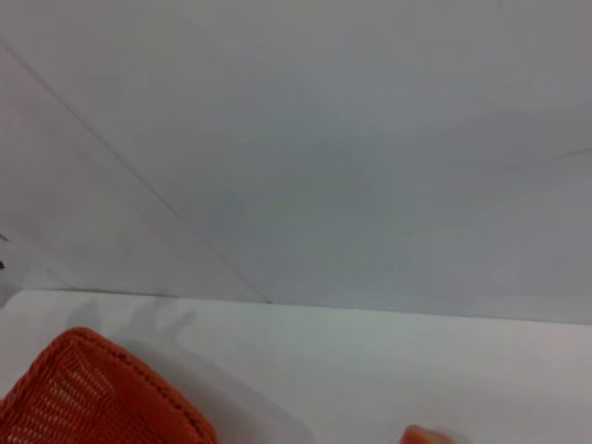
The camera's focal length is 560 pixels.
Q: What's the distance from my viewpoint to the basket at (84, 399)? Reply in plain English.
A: Somewhere near 584 mm.
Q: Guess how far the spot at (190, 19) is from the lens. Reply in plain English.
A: I'd say 298 mm.
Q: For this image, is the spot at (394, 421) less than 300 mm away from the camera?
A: no
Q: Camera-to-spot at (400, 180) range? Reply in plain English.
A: It's 341 mm away.
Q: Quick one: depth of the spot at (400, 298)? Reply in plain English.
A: It's 466 mm away.
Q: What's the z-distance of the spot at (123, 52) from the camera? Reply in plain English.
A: It's about 339 mm away.
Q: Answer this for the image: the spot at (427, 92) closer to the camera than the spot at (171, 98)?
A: yes
